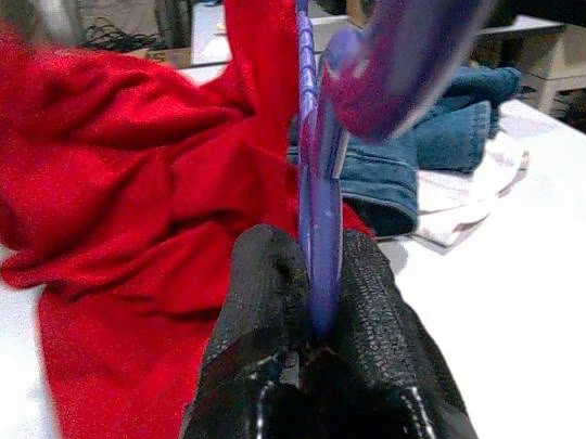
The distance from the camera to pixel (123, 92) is 25cm.
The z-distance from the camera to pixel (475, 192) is 35cm.
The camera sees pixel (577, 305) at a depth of 27cm.
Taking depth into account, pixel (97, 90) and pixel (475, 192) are 28cm apart.
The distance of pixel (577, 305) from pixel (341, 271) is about 25cm.
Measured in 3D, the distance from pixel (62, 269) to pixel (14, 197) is 4cm.
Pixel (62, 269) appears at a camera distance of 22cm.
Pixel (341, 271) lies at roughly 8cm from the camera.
